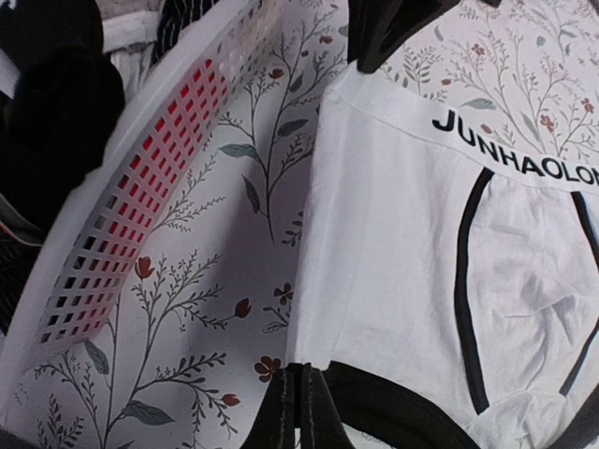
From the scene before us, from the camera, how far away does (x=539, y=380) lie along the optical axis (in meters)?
0.138

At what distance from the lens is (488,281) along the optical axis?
0.163 m

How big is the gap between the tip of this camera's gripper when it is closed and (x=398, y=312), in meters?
0.085

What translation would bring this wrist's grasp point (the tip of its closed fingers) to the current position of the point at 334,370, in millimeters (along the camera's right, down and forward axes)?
(20, 29, 63)

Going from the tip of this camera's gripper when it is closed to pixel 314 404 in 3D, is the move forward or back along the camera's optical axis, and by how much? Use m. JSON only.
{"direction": "back", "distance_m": 0.023}

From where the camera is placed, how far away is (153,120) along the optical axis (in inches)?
5.01

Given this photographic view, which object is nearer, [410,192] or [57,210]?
[57,210]

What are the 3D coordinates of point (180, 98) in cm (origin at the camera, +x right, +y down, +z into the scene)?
(-5.6, -5.8, 13.8)

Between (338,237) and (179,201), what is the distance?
4.53 inches

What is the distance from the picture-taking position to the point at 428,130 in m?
0.187

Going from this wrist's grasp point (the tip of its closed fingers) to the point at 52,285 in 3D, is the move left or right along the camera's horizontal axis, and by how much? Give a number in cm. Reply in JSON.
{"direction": "left", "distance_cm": 8.6}

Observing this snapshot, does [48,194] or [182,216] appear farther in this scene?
[182,216]

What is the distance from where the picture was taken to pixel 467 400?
0.469 feet

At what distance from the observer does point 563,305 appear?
150mm

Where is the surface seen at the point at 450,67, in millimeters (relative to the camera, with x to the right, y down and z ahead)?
(126, -124, 220)

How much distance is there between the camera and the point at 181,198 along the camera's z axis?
0.207 m

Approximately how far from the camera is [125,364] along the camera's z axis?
0.177 metres

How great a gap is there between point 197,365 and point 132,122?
5.64 inches

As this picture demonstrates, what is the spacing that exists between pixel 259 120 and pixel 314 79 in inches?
2.12

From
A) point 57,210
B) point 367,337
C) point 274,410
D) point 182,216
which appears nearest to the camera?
point 274,410

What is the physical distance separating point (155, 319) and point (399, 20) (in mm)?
235

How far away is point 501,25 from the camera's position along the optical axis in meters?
0.234

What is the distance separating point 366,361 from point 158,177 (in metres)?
0.149

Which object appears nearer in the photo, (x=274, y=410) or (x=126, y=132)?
(x=274, y=410)

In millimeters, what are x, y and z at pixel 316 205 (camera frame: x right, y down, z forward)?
(10, -7, 152)

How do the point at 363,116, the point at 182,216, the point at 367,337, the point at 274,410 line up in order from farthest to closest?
the point at 182,216, the point at 363,116, the point at 367,337, the point at 274,410

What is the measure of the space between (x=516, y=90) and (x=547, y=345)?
19.9 centimetres
